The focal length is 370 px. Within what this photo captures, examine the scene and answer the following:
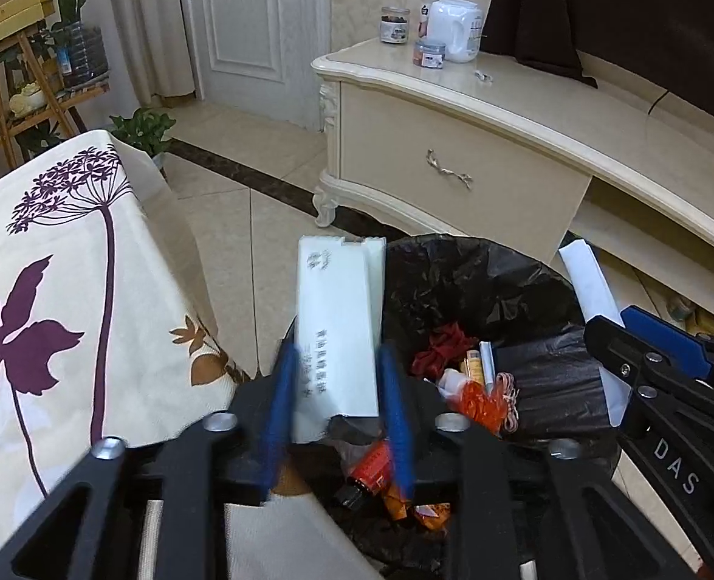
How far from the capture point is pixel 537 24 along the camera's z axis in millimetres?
730

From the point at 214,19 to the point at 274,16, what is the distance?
0.420 m

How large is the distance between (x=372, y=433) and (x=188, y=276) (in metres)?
0.487

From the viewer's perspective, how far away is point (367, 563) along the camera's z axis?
0.103 m

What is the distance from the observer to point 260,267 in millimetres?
1032

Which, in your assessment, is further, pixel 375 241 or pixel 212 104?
pixel 212 104

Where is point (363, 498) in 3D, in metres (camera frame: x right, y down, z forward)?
(0.006, 0.144, 0.230)

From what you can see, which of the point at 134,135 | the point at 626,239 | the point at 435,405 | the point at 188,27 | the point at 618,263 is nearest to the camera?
the point at 435,405

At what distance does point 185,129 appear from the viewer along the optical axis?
155.9 centimetres

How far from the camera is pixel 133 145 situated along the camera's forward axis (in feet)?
3.359

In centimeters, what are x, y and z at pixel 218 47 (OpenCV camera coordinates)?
(-68.3, -119.8, 148.9)

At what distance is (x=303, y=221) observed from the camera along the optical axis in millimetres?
1158

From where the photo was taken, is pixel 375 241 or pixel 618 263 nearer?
pixel 375 241

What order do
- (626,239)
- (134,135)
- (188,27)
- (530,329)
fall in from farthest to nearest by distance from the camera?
(188,27), (134,135), (626,239), (530,329)

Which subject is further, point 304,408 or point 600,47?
point 600,47

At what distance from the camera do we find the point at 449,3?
0.676 metres

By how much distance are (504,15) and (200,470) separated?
1.154 metres

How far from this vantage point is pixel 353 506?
8.65 inches

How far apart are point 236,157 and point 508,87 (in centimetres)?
108.7

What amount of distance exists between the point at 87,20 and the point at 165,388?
1.245 metres

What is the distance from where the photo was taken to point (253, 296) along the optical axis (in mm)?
968

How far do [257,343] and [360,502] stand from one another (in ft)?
2.294

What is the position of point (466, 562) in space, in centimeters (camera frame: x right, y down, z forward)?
(1.7, 4.2, 4.5)
